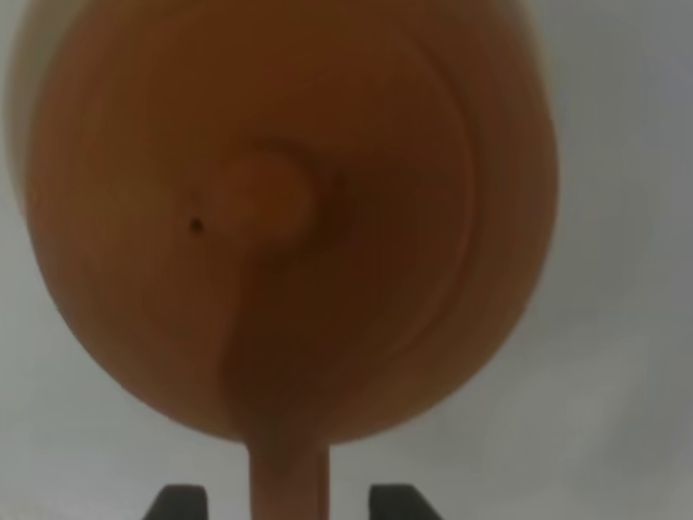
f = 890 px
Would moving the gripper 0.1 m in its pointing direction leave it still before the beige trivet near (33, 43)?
no
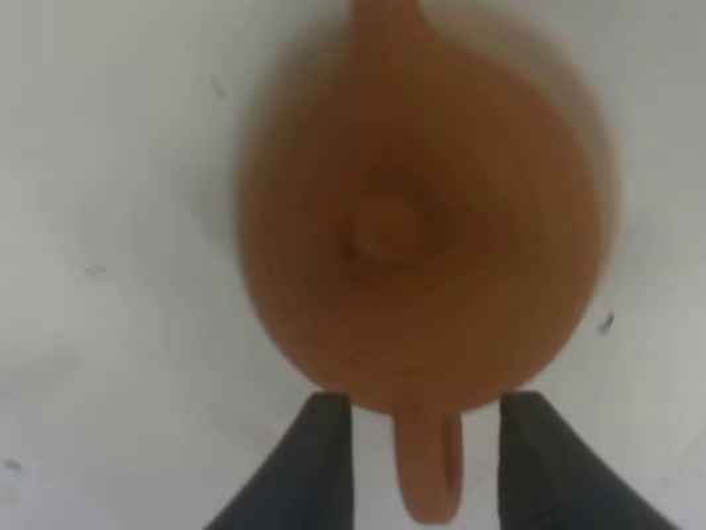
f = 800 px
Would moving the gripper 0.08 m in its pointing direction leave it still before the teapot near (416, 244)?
yes
